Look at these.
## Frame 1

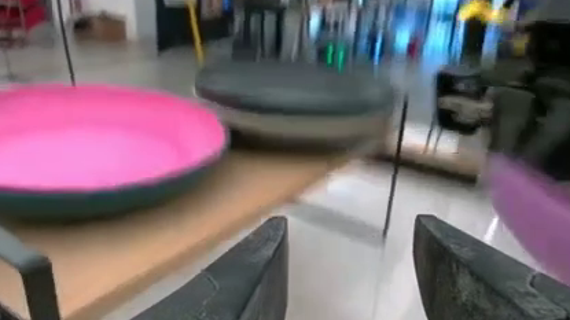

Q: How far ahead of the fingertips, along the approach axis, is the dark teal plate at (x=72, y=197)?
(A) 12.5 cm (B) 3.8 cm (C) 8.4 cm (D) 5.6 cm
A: (A) 12.5 cm
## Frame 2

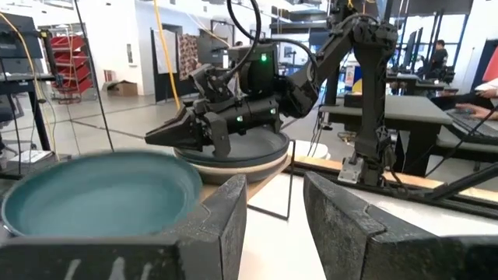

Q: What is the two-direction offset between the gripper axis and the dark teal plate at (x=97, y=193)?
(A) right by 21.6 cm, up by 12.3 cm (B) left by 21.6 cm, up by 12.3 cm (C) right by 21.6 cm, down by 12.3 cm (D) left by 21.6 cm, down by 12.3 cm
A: (D) left by 21.6 cm, down by 12.3 cm
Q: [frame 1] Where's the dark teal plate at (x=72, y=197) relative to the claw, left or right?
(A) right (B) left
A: (B) left
